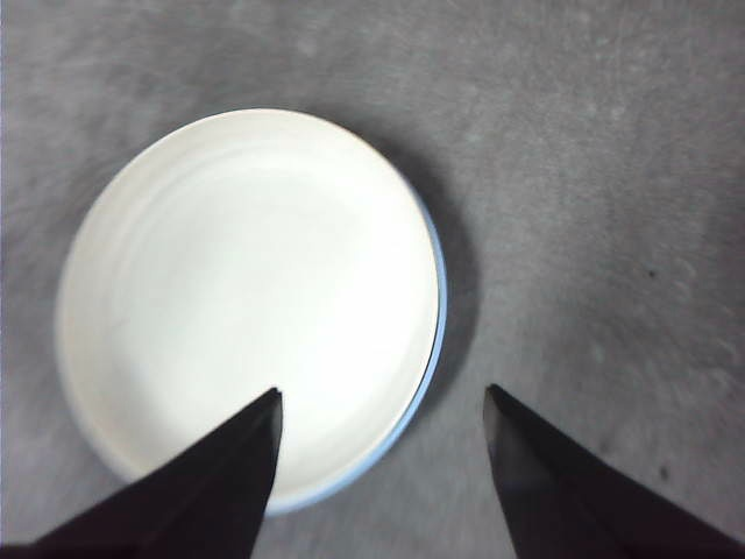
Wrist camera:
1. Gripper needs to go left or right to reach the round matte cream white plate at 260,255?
Left.
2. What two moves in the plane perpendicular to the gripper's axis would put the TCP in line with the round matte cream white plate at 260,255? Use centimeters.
Left: 6.9cm, down: 2.2cm.
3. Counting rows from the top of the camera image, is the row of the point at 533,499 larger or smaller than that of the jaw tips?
Larger.
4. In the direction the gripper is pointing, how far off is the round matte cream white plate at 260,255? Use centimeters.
Approx. 17.4cm.
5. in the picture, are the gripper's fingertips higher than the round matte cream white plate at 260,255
No.
